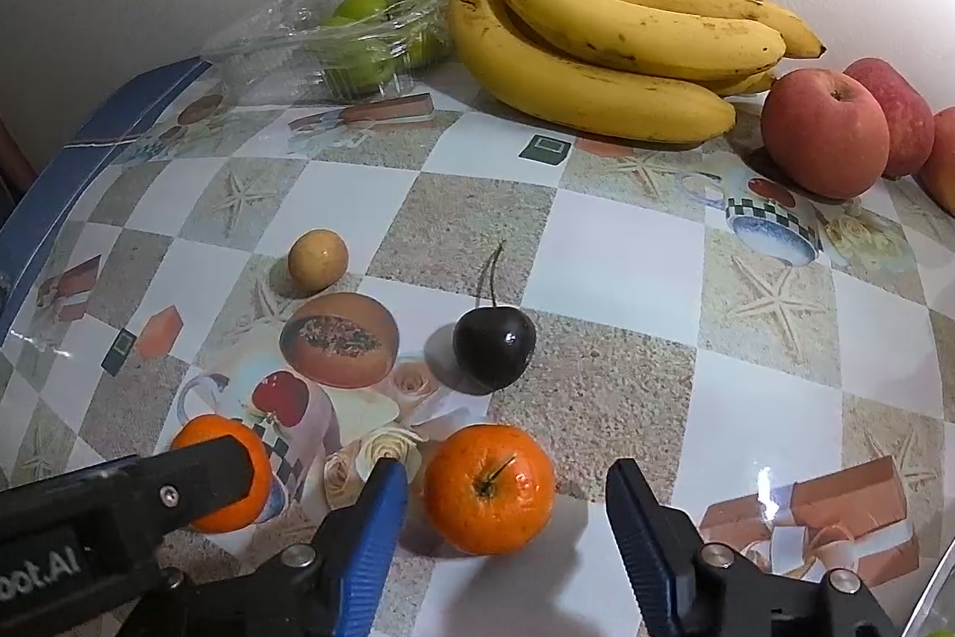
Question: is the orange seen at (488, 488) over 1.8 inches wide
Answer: no

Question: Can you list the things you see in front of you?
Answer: I see orange citrus fruits, a dark cherry, a small round tan fruit, bananas, reddish apples and a clear plastic container of green fruit on a patterned tablecloth, with my gripper in front.

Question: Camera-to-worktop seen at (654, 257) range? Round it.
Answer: About 7 inches.

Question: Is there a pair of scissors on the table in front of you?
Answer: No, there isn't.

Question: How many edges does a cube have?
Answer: A cube has twelve edges.

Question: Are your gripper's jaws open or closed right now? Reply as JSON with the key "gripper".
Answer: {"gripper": "open"}

